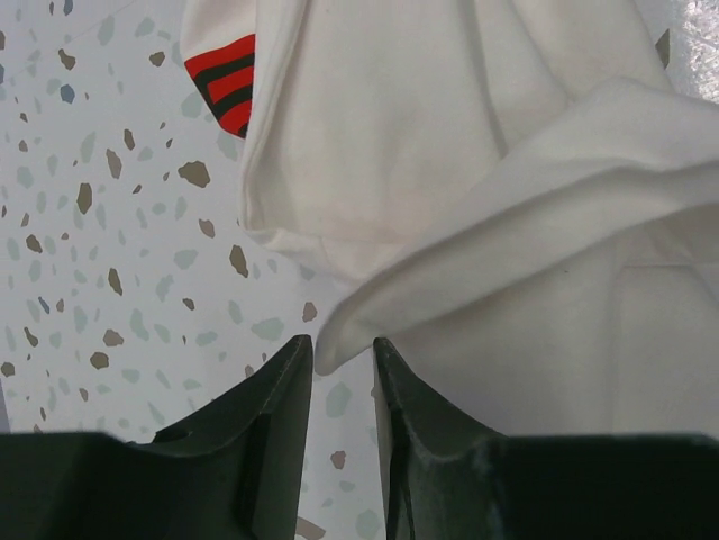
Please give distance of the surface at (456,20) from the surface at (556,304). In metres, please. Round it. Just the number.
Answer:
0.10
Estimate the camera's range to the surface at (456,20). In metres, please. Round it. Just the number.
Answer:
0.14
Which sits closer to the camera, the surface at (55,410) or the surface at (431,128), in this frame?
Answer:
surface at (431,128)
